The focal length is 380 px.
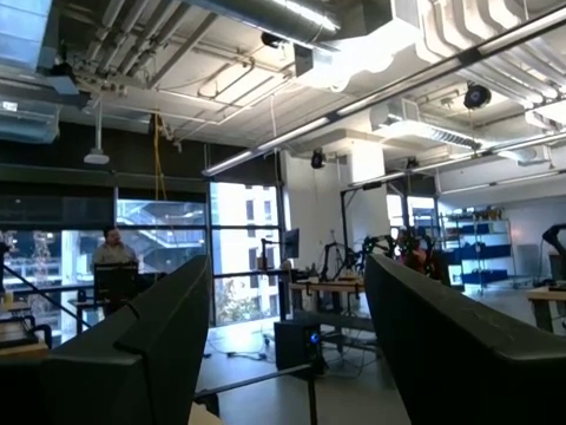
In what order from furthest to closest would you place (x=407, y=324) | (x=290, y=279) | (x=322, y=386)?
(x=290, y=279) > (x=322, y=386) > (x=407, y=324)

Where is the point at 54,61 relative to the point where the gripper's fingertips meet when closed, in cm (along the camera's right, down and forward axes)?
(-164.2, -109.8, 253.2)

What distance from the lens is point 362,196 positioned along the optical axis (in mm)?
4875

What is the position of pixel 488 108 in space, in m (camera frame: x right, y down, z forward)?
(2.166, -1.102, 4.158)

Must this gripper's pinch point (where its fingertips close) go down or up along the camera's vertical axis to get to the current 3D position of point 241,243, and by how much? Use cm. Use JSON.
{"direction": "down", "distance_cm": 36.5}

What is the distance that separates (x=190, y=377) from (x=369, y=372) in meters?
3.534

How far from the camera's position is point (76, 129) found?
3906mm

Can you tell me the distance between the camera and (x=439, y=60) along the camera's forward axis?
2.766 meters

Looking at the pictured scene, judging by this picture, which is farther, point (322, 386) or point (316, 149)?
point (316, 149)

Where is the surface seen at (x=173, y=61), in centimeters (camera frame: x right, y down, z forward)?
(-86.6, -119.2, 298.7)

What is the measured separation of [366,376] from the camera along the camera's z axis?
126.98 inches

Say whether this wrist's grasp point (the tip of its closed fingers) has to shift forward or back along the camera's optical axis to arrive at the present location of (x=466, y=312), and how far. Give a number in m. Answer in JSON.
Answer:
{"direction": "back", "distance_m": 0.038}

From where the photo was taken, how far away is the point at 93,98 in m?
3.251

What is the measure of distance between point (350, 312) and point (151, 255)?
2277 mm

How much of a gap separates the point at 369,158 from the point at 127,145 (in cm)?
290.1

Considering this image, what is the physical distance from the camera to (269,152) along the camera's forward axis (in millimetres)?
4766

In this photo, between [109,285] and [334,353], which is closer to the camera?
[109,285]

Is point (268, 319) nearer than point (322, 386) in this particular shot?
No

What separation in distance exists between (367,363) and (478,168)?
270.8 centimetres

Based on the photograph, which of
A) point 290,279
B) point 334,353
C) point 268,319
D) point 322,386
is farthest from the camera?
point 268,319

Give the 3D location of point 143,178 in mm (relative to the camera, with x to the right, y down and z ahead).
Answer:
(-1585, -381, 4264)

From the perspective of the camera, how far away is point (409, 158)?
15.881 ft

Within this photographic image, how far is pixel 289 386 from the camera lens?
296.6 cm

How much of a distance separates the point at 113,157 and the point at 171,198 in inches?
31.08

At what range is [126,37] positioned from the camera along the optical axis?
2527mm

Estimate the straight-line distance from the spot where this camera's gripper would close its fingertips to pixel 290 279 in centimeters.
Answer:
413.4

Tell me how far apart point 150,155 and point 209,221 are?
1.036 meters
